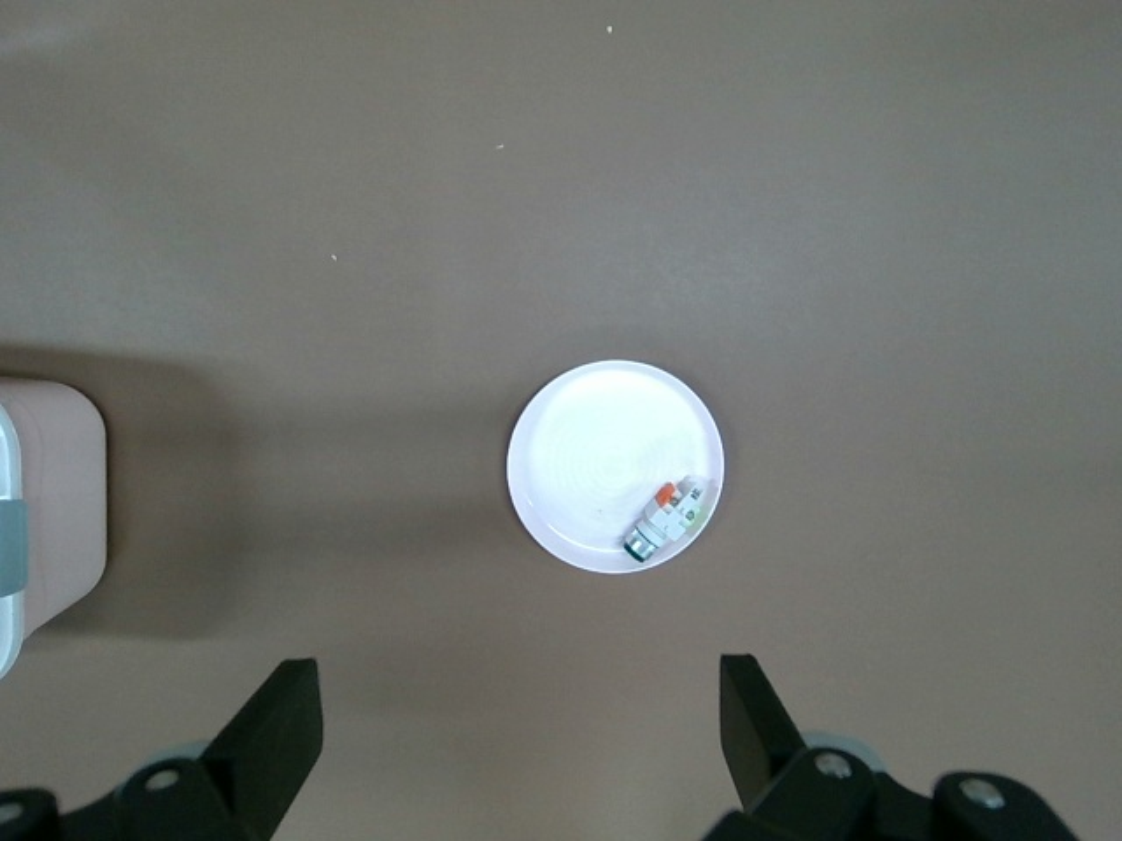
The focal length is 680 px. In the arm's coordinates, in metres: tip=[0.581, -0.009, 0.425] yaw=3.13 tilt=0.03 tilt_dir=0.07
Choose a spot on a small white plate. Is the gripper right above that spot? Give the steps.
Small white plate: pixel (614, 430)
Spot straight below the gripper: (560, 434)
Error right in the image ≈ 0.046 m
Error up in the image ≈ 0.004 m
Image right, in the arm's axes = (cos(yaw), sin(yaw)) = (cos(3.13), sin(3.13)) = (-1.000, 0.012)
Image up, in the arm's axes = (-sin(yaw), cos(yaw)) = (-0.012, -1.000)
Move = error right · image right + error up · image up = 0.046 · (-1.000, 0.012) + 0.004 · (-0.012, -1.000) = (-0.046, -0.003) m
New position = tip + move = (0.581, -0.009) + (-0.046, -0.003) = (0.535, -0.012) m
Distance to move = √((-0.046)² + (-0.003)²) = 0.046 m
Lined up (within 0.02 m)? 0.046 ≥ 0.02, so no
